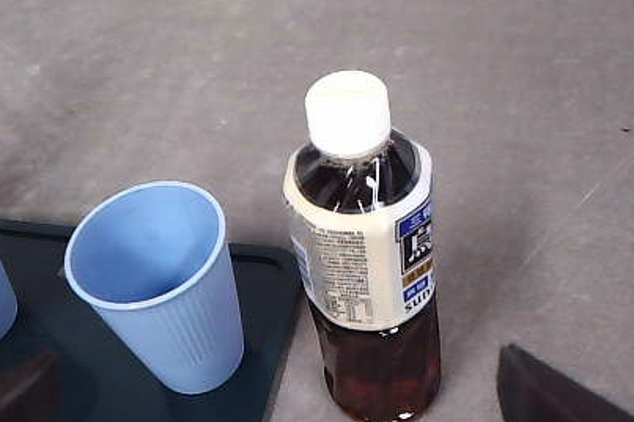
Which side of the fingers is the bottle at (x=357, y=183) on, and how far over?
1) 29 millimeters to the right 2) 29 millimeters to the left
1) 29 millimeters to the right
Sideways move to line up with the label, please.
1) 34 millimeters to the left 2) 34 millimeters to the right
2) 34 millimeters to the right
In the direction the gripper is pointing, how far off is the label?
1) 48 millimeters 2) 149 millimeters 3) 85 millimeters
2) 149 millimeters
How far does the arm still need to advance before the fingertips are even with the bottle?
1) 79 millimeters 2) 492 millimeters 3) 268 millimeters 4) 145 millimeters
4) 145 millimeters
